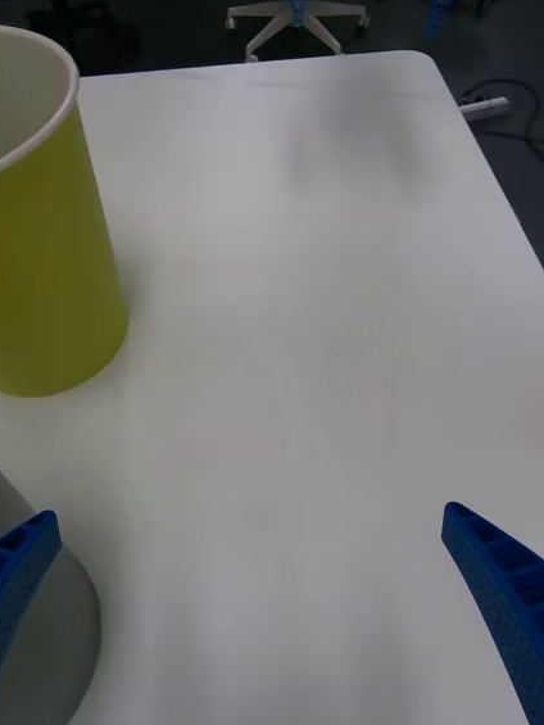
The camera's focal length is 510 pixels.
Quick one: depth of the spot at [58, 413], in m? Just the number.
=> 0.445
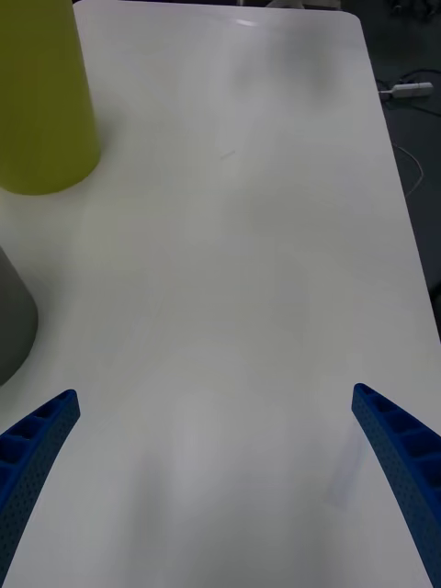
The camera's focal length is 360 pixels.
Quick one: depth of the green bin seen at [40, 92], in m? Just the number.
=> 0.373
